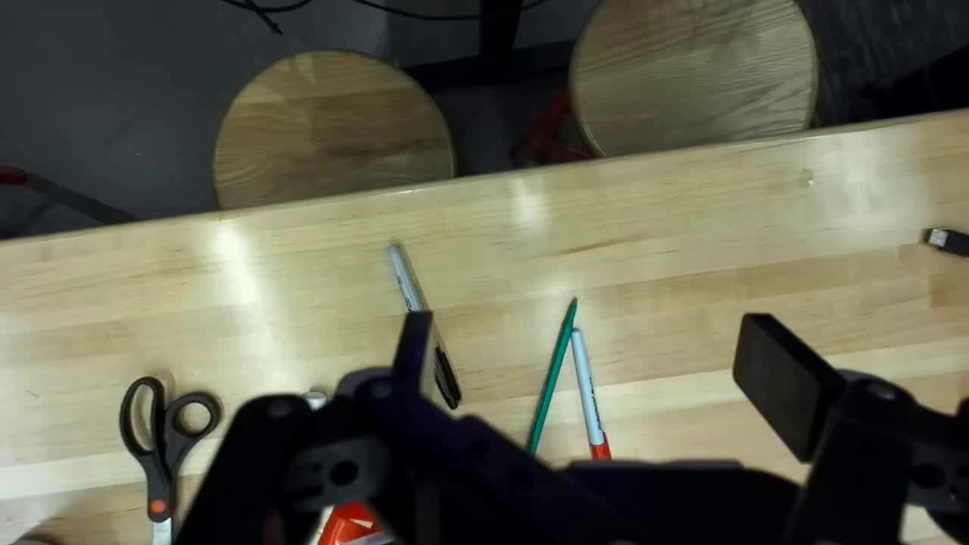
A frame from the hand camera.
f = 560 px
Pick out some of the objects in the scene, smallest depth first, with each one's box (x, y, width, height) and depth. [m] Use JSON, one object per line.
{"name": "white and red marker", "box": [571, 329, 41, 131], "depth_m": 0.437}
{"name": "green pencil", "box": [527, 298, 51, 158], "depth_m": 0.437}
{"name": "black handled scissors", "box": [120, 376, 101, 169], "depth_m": 0.438}
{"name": "round wooden stool", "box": [570, 0, 247, 156], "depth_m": 0.779}
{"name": "round wooden stool", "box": [213, 51, 242, 158], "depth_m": 0.821}
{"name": "red plastic object", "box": [511, 87, 82, 77], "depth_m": 1.124}

